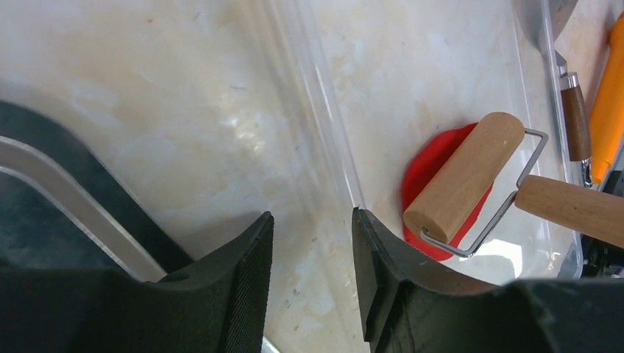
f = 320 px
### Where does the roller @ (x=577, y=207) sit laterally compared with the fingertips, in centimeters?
Right by 13.4 centimetres.

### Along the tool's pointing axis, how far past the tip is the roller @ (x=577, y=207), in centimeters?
1.1 centimetres.

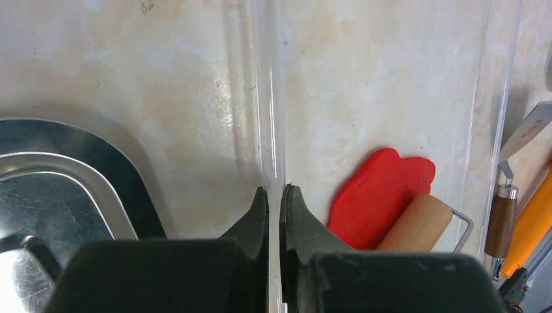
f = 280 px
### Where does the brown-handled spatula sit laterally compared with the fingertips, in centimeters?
Right by 26.7 centimetres.

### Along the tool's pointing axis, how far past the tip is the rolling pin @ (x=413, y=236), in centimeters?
0.6 centimetres.

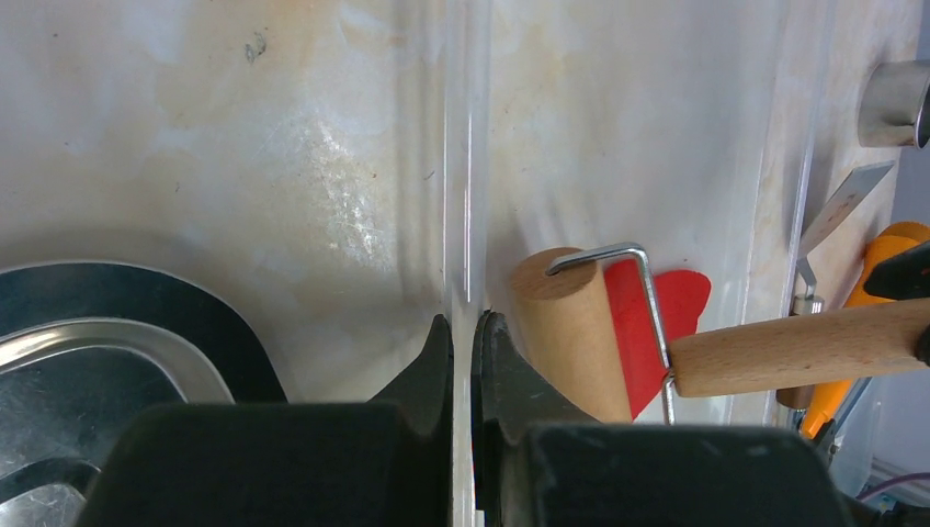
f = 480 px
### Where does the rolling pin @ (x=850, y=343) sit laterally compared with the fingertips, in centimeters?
Right by 12.2 centimetres.

